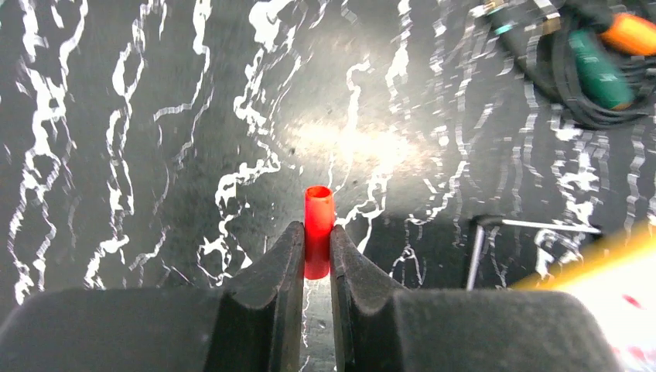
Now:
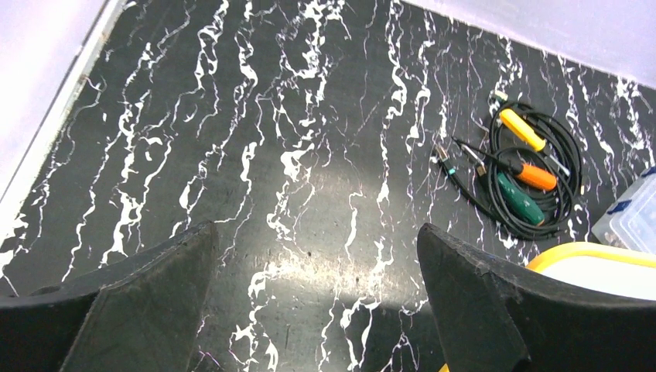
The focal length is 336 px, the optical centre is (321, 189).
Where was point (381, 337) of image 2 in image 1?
[381, 250]
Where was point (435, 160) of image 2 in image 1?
[479, 13]
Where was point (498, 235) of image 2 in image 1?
[551, 124]
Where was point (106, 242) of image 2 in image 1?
[25, 140]
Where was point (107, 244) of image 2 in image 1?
[27, 143]
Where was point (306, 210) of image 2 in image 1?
[288, 92]
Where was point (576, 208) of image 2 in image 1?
out of view
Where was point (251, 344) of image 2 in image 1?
[224, 258]
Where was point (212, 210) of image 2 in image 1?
[158, 95]
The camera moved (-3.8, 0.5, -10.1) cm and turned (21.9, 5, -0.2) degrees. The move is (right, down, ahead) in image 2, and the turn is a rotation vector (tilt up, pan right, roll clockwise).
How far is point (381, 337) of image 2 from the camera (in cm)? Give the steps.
In image 1: (381, 250)
Lens distortion: small
Corrected for the turn = (381, 250) rotated by (-21.9, -5, 0.2) degrees = (357, 399)
Shift in y = 399 - 337 = 62 px
Pixels from centre = 399 - 189 = 210 px
Depth = (focal length * move down - pixels from centre * move ahead) / shift = (336 * 0.5 - 210 * (-10.1)) / 62 = (168 - (-2121)) / 62 = 2289 / 62 = 36.9 cm
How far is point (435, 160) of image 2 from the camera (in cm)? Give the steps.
In image 1: (479, 13)
Lens distortion: small
Corrected for the turn = (479, 13) rotated by (-21.9, -5, 0.2) degrees = (430, 159)
Shift in x = 430 - 435 = -5 px, too small to triangulate
Depth ~ 47.0 cm
